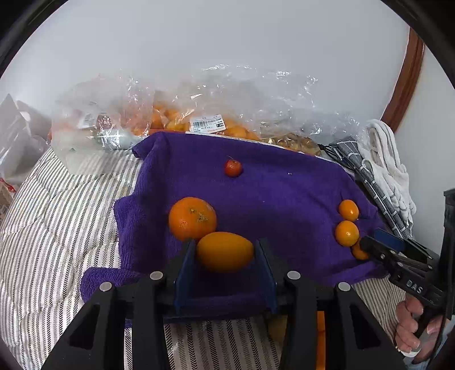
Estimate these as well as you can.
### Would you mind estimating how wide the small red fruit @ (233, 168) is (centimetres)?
2.4cm.

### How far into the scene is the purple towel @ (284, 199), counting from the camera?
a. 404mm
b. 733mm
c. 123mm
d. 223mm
d

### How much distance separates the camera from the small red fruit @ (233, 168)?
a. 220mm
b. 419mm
a

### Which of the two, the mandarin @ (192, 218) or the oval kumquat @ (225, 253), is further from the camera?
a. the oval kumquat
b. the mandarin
b

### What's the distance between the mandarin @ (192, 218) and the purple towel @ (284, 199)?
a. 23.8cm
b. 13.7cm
b

